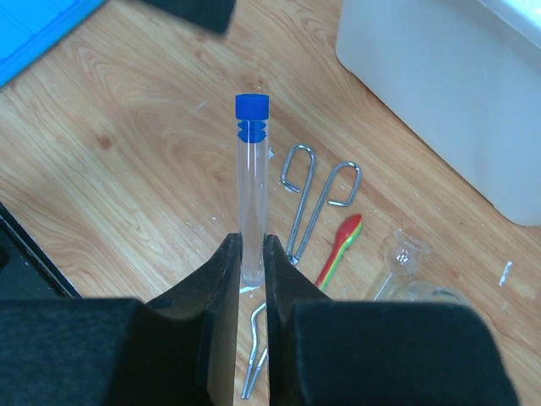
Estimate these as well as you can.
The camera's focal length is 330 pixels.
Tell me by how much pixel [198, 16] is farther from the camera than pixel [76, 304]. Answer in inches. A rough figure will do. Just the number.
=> 2
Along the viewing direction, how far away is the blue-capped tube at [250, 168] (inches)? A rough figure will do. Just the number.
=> 5
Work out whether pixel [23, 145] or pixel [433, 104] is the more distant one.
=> pixel [23, 145]
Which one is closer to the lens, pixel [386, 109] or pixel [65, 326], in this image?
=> pixel [65, 326]
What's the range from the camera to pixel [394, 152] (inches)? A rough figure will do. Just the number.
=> 13
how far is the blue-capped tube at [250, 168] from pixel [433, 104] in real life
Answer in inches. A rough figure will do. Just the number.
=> 9
